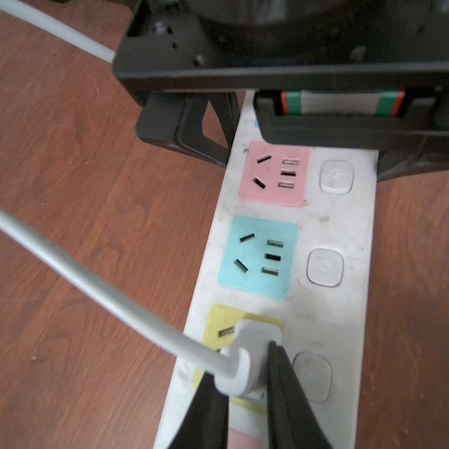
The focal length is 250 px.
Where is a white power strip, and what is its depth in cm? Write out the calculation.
Pixel: (320, 314)
Edges: (202, 262), (368, 277)
Size in the image = √((368 − 202)² + (277 − 262)²) = 167 px
Physical size ≈ 7.5 cm
Depth = focal length × physical size ÷ size in the image = 250 × 7.5 ÷ 167 = 11.2 cm
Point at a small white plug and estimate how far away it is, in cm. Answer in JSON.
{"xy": [255, 370], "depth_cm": 7.5}
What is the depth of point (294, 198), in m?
0.122
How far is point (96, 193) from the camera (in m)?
0.187
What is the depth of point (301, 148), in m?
0.129
